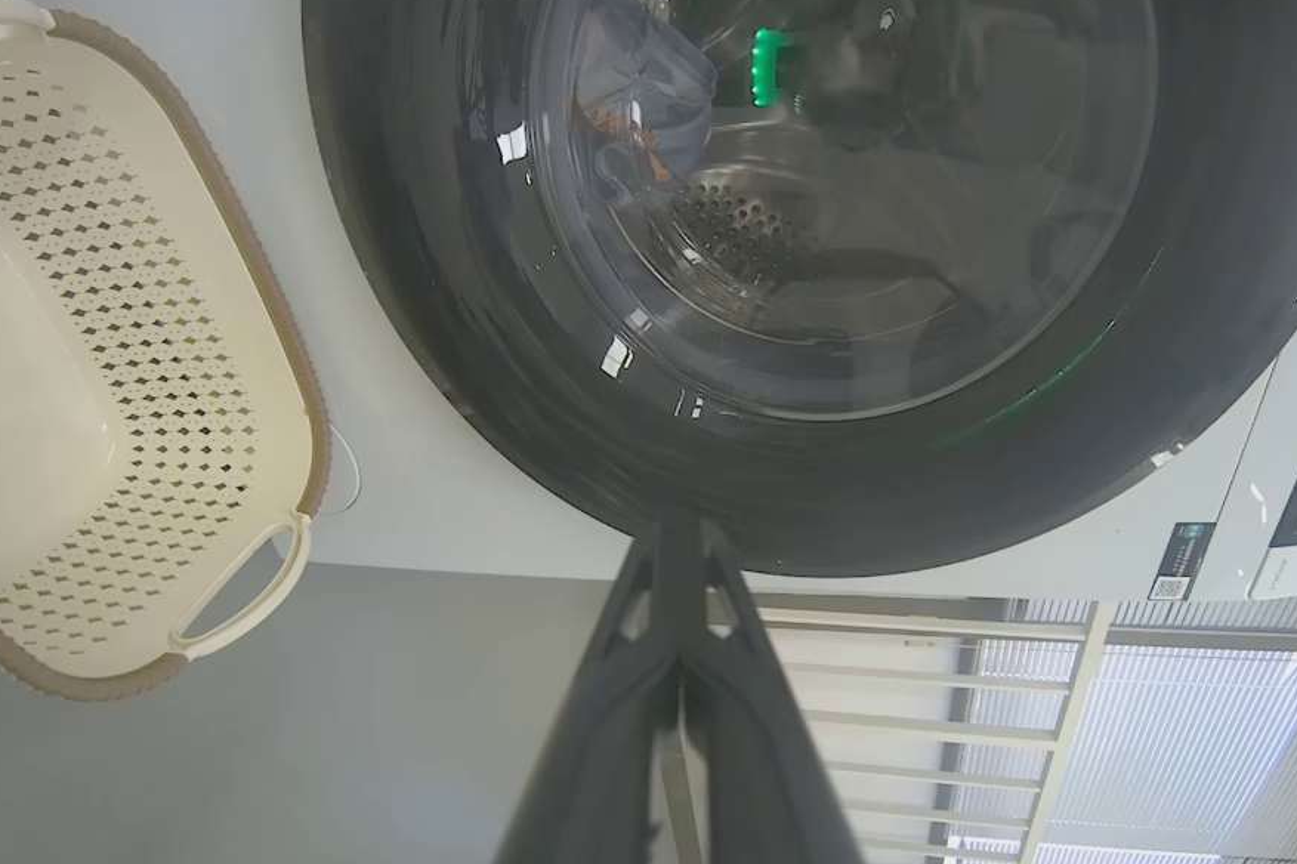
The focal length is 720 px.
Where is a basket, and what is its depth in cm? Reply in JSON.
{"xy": [39, 410], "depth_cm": 41.5}
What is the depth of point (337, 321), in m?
0.437
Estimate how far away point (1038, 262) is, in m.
0.349
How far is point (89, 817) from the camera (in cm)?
41.9
